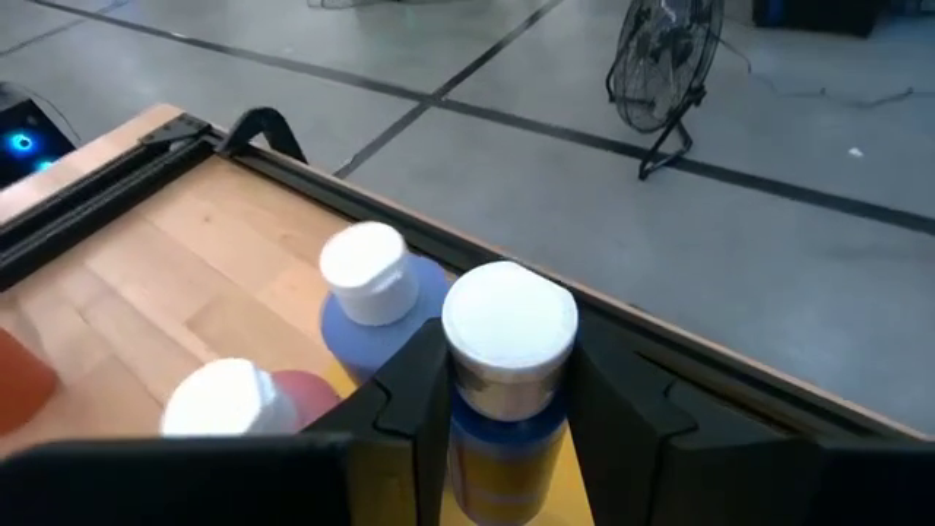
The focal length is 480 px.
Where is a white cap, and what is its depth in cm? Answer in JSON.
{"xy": [228, 402], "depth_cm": 12.0}
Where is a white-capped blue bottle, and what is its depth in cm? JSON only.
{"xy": [387, 284], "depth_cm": 14.5}
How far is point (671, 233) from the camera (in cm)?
144.6
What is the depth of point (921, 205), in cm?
136.7
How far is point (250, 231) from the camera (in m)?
0.424
